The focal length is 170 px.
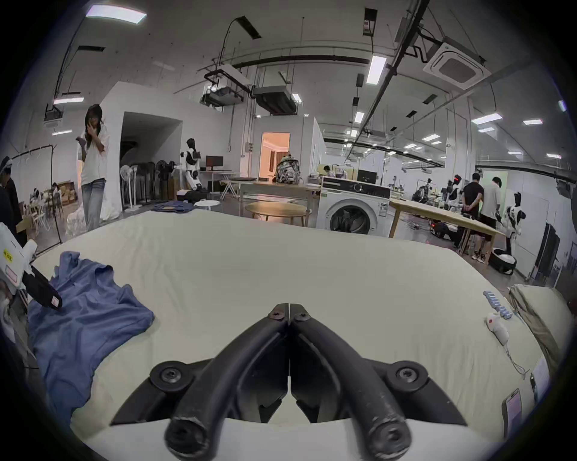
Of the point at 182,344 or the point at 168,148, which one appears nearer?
the point at 182,344

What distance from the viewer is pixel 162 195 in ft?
12.640

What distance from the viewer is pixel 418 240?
276.8cm

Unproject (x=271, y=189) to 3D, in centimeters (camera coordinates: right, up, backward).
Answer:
(-15.6, 38.1, -156.2)

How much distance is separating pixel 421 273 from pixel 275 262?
55.7 centimetres

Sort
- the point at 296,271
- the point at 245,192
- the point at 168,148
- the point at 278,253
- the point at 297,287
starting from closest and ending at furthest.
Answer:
the point at 297,287 < the point at 296,271 < the point at 278,253 < the point at 245,192 < the point at 168,148

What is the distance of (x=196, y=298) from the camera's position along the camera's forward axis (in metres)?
0.342

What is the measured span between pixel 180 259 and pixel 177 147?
16.678ft

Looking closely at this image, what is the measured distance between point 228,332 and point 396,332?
0.354 metres

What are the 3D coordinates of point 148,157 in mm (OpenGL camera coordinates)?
(-4812, 2527, -4215)

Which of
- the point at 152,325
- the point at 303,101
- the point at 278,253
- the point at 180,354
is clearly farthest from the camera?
the point at 303,101

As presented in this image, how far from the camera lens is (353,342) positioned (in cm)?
27.2

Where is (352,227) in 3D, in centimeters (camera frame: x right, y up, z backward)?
(56.6, 2.2, -144.5)

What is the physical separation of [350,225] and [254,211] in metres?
0.946

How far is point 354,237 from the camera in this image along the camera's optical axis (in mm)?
840

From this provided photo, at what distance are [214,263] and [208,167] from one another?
17.937ft

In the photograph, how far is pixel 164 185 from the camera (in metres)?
3.742

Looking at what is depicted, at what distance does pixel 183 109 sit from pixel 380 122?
8.420 meters

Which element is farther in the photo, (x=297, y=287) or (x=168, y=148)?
(x=168, y=148)

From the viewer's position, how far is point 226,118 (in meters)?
5.219

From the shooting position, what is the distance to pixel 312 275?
0.490 m

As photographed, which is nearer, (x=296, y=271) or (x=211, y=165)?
(x=296, y=271)

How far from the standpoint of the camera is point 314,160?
6.466 metres
